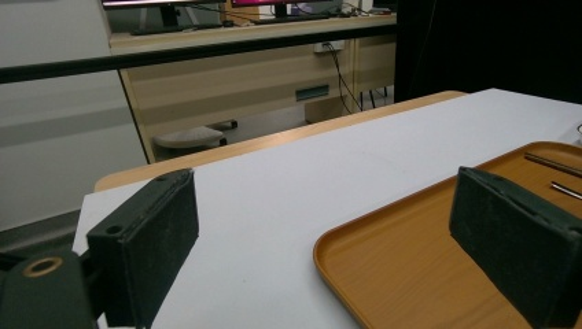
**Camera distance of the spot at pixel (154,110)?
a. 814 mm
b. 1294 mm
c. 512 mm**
b. 1294 mm

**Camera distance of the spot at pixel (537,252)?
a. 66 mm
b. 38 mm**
a. 66 mm

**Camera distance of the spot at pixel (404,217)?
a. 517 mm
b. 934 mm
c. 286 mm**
c. 286 mm

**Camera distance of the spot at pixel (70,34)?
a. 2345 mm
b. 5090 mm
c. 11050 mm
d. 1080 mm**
d. 1080 mm

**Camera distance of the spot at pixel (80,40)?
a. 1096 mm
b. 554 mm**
a. 1096 mm

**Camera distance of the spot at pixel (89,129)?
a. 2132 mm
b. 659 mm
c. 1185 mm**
c. 1185 mm

